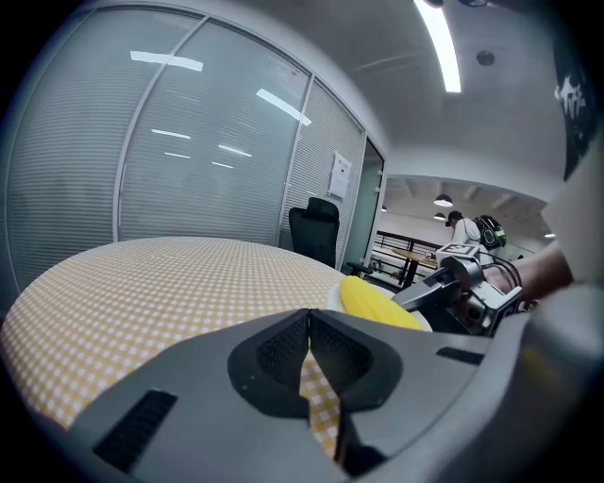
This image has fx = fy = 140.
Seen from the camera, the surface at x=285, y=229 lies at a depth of 119.0cm.
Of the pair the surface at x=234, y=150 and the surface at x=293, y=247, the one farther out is the surface at x=293, y=247.
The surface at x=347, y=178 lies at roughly 157.4cm from the camera.
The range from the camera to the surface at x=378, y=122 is 180.9cm.
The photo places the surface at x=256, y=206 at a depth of 96.7cm.
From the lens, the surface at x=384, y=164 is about 226.6cm away.
